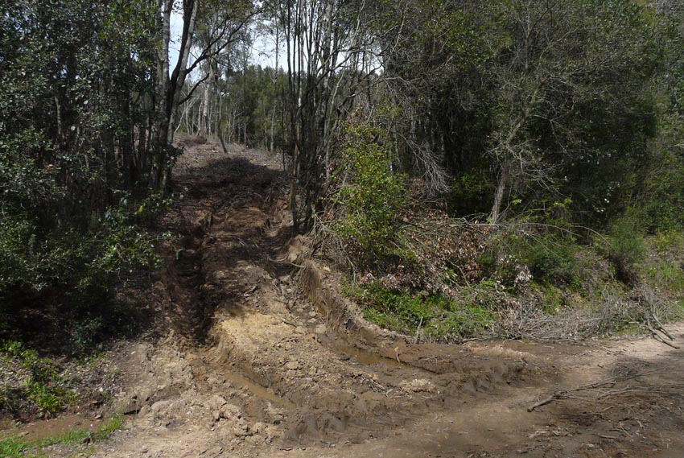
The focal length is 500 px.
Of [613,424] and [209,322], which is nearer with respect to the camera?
[613,424]

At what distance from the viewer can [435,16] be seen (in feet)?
43.1

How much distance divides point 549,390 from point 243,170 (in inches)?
612

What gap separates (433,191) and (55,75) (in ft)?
29.7

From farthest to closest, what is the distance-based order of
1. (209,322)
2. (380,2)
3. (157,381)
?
(380,2), (209,322), (157,381)

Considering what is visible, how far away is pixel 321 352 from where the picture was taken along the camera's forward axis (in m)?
9.14

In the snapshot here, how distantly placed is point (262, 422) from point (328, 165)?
7.58m

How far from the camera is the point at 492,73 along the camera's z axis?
45.1ft

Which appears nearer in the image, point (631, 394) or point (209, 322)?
point (631, 394)

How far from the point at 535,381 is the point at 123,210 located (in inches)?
273

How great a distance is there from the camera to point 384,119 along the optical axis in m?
12.6

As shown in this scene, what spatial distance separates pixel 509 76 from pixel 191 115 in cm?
4081

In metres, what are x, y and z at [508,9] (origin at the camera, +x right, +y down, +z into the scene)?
(4.50, -5.93, 13.46)

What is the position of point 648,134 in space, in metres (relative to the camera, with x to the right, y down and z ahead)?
(10.03, -3.10, 16.30)

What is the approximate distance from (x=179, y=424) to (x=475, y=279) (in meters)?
7.62

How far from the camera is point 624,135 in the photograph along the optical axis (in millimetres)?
15891

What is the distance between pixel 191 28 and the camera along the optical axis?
1247 centimetres

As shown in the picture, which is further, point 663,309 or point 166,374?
point 663,309

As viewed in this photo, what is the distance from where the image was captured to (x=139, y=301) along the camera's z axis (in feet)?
30.5

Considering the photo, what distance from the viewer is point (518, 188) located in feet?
45.1

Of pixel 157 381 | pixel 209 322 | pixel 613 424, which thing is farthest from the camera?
pixel 209 322

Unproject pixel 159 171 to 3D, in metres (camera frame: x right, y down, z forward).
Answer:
(-4.41, -1.40, 12.07)

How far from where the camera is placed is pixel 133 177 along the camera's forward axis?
12352 millimetres
